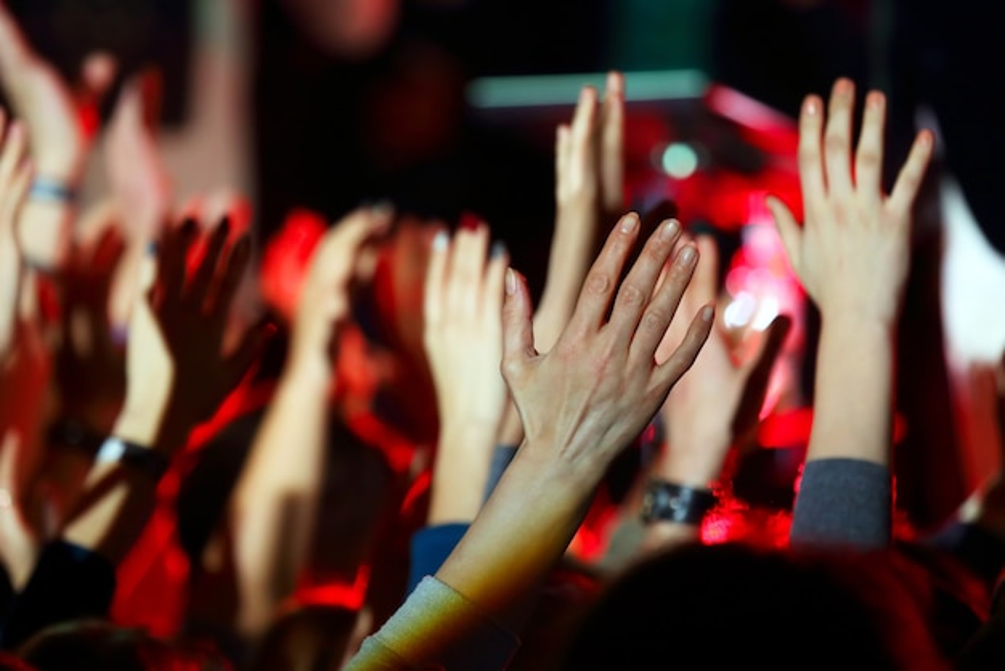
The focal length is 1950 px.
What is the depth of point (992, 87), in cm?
227.3
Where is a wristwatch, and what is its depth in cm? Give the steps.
Position in the image: (676, 503)
Edge pixels: (642, 501), (715, 504)
Size in the image = √((715 - 642)² + (504 - 501)²) = 73 px
Real size ≈ 6.0 cm
Distance = focal length · real size / size in the image = 1950 · 6.0 / 73 = 160.3 cm
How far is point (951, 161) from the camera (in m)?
2.360
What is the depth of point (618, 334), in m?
1.295
